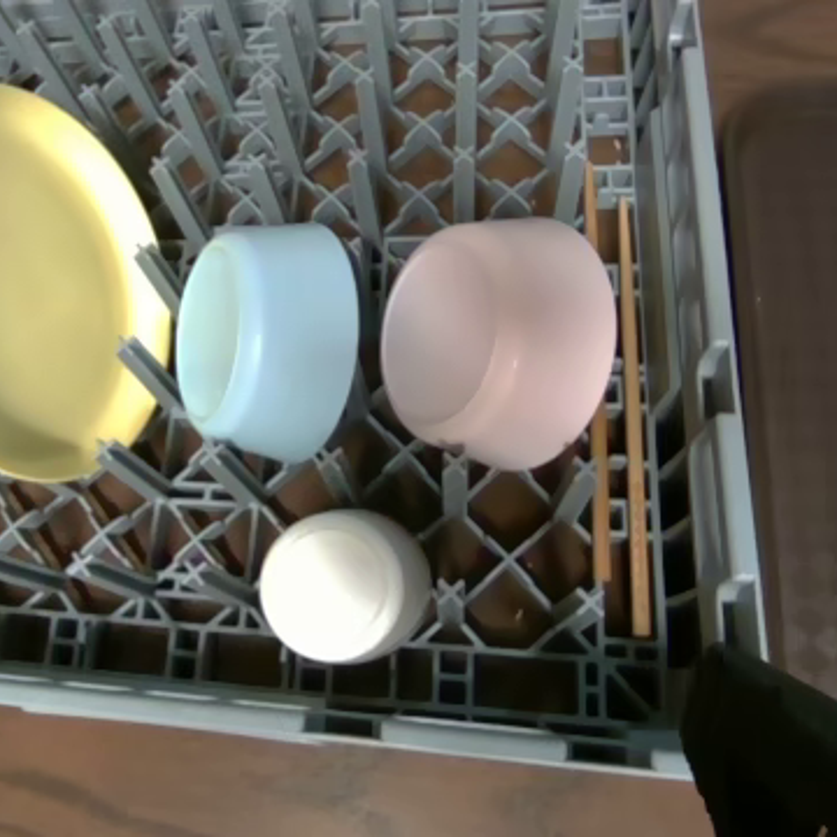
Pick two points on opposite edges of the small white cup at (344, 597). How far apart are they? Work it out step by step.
True size ≈ 5.8 cm
Edges: (344, 510), (344, 663)
Size in pixels = 663 − 510 = 153 px
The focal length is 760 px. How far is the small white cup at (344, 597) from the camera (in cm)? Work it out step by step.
Depth = focal length × true size ÷ size in pixels = 760 × 5.8 ÷ 153 = 28.8 cm
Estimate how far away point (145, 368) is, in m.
0.375
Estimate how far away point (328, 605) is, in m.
0.291
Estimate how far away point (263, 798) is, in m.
0.368
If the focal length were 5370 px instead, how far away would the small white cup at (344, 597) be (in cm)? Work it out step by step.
Depth = focal length × true size ÷ size in pixels = 5370 × 5.8 ÷ 153 = 203.6 cm
